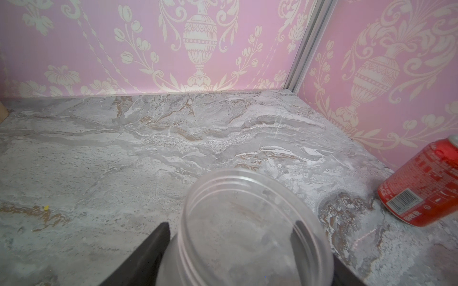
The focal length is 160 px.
<question>how far till the fingertips are even with the red soda can at [418, 192]</question>
<answer>In the gripper's forward direction, the gap from the tips to the red soda can at [418, 192] measures 96 millimetres.</answer>
<question>Is the red soda can at [418, 192] on the left or right of the gripper as seen in the photo?</question>
<answer>For alignment with the red soda can at [418, 192], the direction of travel is right.</answer>
